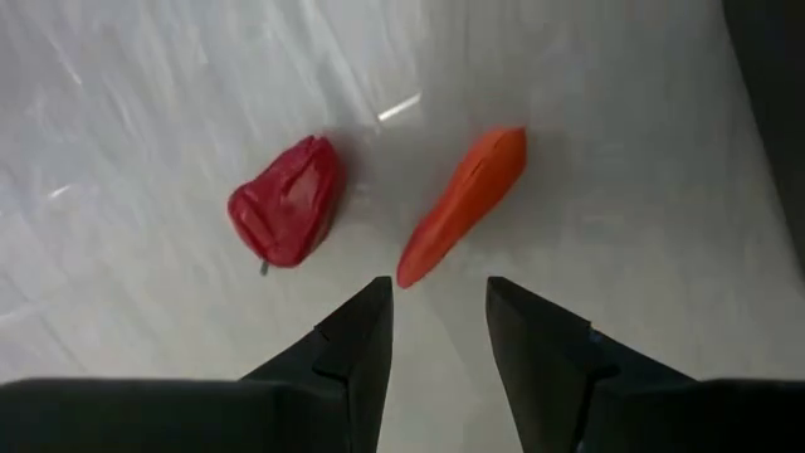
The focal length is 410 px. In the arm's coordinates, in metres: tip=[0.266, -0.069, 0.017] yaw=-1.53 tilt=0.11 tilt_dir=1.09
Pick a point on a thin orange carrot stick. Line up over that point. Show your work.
Thin orange carrot stick: pixel (462, 204)
Going straight down, the gripper lands at: (444, 265)
Gap right in the image ≈ 0.005 m
Gap up in the image ≈ 0.024 m
Image right, in the arm's axes = (cos(yaw), sin(yaw)) = (cos(-1.53), sin(-1.53)) = (0.041, -0.999)
Image up, in the arm's axes = (-sin(yaw), cos(yaw)) = (0.999, 0.041)
Move = gap right × image right + gap up × image up = 0.005 × (0.041, -0.999) + 0.024 × (0.999, 0.041) = (0.024, -0.004) m
Target = tip + move = (0.266, -0.069) + (0.024, -0.004) = (0.290, -0.073) m
Length of the move = √(0.024² + (-0.004)²) = 0.024 m
Lined up already (within 0.02 m)? 0.024 ≥ 0.02, so no
